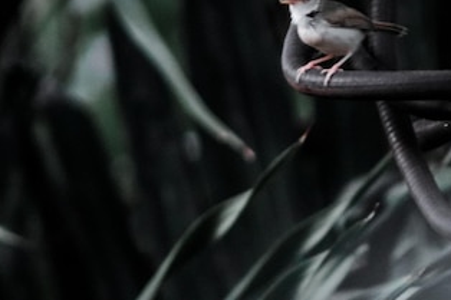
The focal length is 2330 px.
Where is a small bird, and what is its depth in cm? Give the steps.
Location: (331, 26)
Endpoints: (279, 2), (402, 35)
Size in the image = √((402 - 279)² + (35 - 2)²) = 127 px
Actual size ≈ 10.3 cm
Depth = focal length × actual size / size in the image = 2330 × 10.3 / 127 = 189.0 cm
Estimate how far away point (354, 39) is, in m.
1.858
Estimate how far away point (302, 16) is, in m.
1.915
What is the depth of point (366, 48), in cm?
190.6
